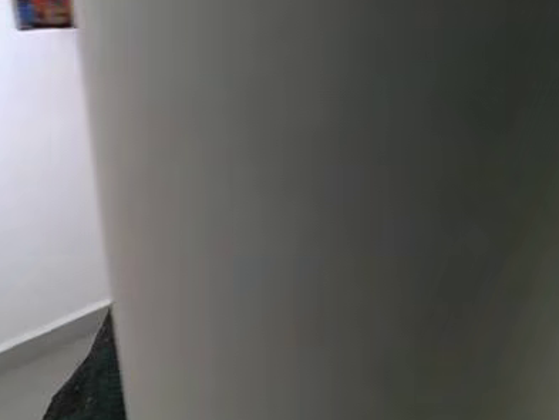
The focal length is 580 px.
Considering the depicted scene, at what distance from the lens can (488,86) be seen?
0.149 feet

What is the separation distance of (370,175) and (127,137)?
24mm

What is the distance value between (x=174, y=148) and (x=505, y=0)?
29 millimetres

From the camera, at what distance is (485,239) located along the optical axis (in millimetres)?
50

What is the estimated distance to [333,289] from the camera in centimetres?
5.1

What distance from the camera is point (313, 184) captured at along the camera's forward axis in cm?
4.8

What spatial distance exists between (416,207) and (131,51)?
29 mm

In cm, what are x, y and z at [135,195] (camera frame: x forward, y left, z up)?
(5.6, 1.4, 0.1)

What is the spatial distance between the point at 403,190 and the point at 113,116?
2.9 centimetres

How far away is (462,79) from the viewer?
4.5 centimetres

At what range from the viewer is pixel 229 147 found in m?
0.049

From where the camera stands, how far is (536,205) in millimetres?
50

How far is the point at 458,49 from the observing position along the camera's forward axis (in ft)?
0.146

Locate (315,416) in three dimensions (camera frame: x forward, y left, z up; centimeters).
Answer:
(5.6, -0.3, -2.0)

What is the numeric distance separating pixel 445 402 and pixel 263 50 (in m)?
0.037

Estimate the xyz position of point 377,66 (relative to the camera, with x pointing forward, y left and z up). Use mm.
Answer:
(45, -7, 11)

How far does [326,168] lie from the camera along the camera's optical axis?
48mm
